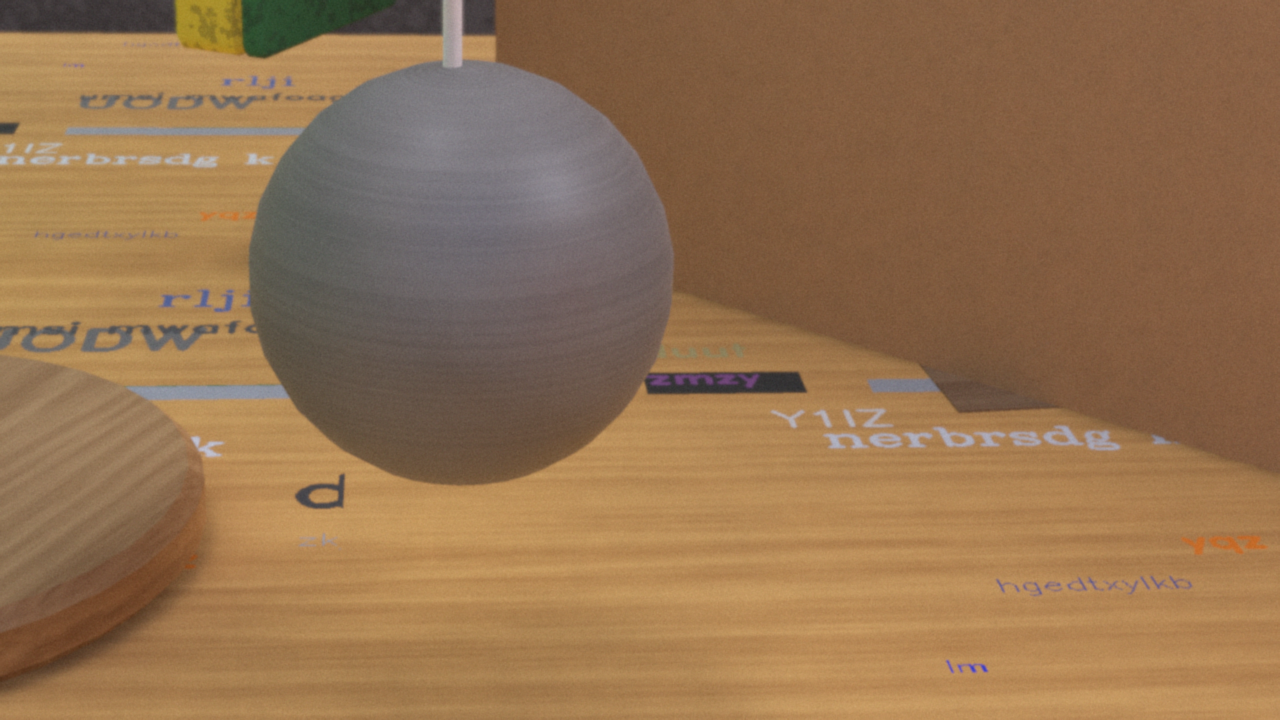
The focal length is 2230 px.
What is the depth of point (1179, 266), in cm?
47.4
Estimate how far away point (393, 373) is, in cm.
32.3
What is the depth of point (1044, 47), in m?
0.48
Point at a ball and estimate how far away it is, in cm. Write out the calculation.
Position in the image: (460, 273)
Opposite edges: (249, 272), (672, 272)
Size in the image = 672 - 249 = 423 px
Physical size ≈ 6.4 cm
Depth = focal length * physical size / size in the image = 2230 * 6.4 / 423 = 33.7 cm
